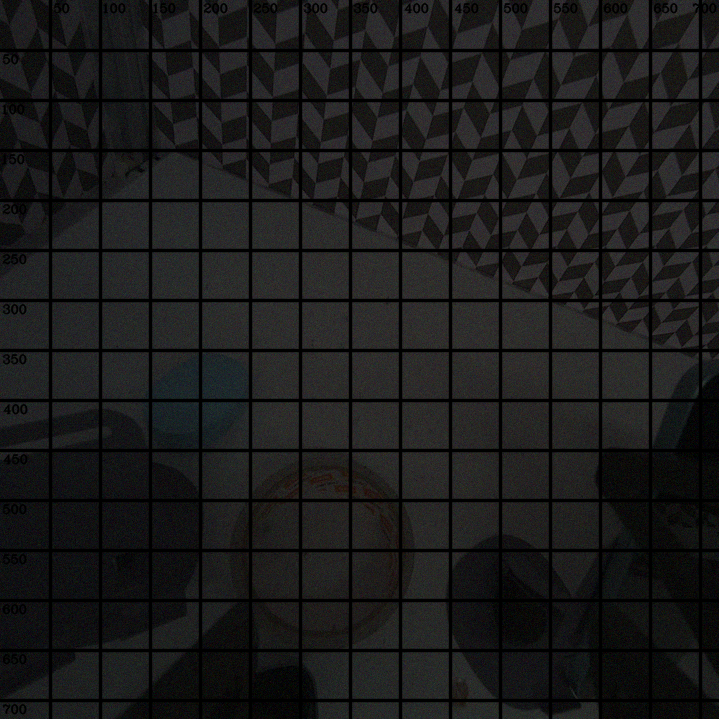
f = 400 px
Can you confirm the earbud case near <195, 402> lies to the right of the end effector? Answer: No.
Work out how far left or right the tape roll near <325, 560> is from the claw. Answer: It comes to 48 millimeters to the left.
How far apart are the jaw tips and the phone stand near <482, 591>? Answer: About 165 millimeters straight-line.
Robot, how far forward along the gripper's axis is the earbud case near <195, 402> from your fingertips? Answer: Approximately 143 millimeters.
